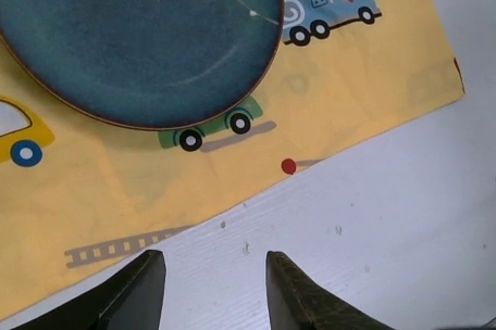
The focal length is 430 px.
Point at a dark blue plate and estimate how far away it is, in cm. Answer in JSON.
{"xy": [150, 37], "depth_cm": 31.6}
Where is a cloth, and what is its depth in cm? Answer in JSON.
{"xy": [0, 219], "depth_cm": 28.1}
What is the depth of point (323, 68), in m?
0.375
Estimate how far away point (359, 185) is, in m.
0.385
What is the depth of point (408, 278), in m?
0.402
